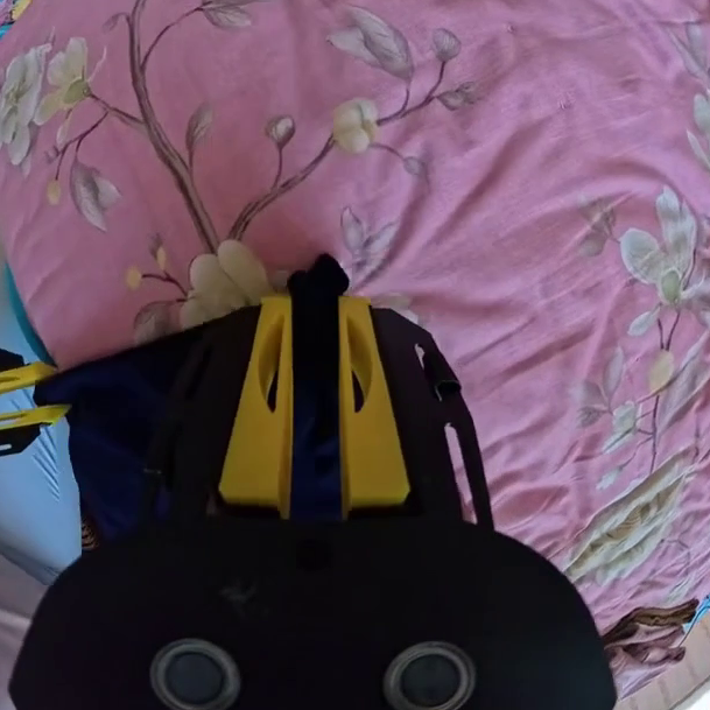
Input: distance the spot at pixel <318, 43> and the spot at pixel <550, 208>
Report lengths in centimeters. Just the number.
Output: 15.2
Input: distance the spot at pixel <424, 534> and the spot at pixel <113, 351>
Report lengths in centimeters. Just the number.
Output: 21.4
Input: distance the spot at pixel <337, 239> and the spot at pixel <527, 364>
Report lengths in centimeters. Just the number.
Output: 12.9
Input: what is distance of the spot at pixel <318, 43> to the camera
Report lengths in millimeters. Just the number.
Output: 117
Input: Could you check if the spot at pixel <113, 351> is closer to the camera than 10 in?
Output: yes
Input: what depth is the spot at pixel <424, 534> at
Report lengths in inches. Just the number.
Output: 2.1
